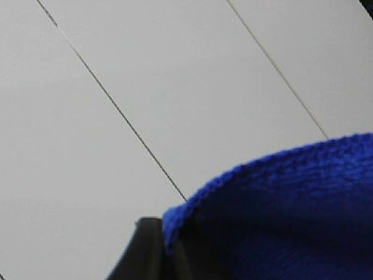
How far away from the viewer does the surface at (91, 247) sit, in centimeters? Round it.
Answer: 94 centimeters
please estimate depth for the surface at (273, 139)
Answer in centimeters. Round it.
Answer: 112 centimeters
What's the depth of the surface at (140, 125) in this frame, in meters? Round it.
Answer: 1.02 meters
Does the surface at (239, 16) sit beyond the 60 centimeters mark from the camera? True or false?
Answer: true
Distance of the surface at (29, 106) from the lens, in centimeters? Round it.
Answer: 94 centimeters
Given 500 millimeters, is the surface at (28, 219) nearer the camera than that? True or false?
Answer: false
